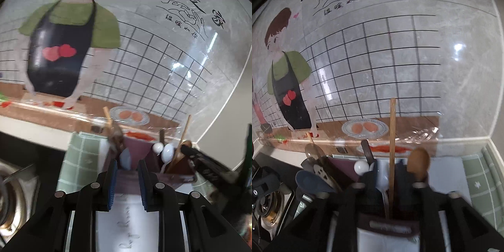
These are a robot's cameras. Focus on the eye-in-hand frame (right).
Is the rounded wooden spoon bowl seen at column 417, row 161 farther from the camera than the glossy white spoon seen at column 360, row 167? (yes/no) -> No.
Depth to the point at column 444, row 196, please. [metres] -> Roughly 0.068 metres.
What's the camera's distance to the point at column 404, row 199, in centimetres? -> Roughly 6.9 centimetres.
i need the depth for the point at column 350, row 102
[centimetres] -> Roughly 24.6 centimetres.
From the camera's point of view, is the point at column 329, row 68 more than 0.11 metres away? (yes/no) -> Yes.
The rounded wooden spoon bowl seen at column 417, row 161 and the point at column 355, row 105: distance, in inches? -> Roughly 6.7 inches.
